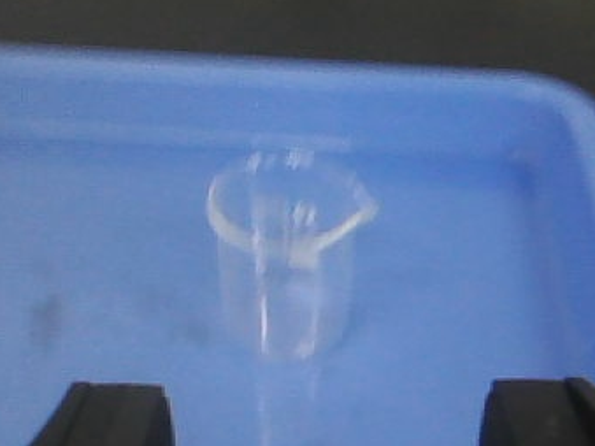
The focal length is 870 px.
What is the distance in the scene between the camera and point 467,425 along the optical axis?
10.85 inches

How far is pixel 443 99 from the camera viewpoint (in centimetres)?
36.7

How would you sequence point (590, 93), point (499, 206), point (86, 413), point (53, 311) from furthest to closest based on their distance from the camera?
point (590, 93) > point (499, 206) > point (53, 311) > point (86, 413)

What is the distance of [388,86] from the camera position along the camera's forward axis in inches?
14.48

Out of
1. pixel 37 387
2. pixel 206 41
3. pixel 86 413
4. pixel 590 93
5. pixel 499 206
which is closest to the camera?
pixel 86 413

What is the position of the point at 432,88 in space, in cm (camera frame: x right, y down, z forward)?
(5.8, -5.7, 36.7)

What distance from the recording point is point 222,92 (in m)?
0.375

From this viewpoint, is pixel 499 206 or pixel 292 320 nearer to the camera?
pixel 292 320

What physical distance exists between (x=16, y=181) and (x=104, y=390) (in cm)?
28.5

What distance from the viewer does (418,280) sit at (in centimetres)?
32.5

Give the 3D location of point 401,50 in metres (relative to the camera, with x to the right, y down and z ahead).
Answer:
(0.054, -0.091, 0.452)

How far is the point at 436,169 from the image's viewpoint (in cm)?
37.6

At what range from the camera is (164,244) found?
0.340 m

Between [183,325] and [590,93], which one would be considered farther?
[590,93]

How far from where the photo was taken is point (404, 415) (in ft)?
0.914

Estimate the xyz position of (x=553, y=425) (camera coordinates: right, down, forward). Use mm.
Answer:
(29, 23, 97)

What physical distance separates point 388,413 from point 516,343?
5.7 centimetres

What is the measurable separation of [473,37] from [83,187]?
8.81 inches

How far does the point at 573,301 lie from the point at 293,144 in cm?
13.7

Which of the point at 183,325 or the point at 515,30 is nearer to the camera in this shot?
the point at 183,325

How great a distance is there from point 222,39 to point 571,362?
0.256 meters

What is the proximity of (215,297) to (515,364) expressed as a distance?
10.9cm

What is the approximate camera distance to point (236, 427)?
0.275 metres
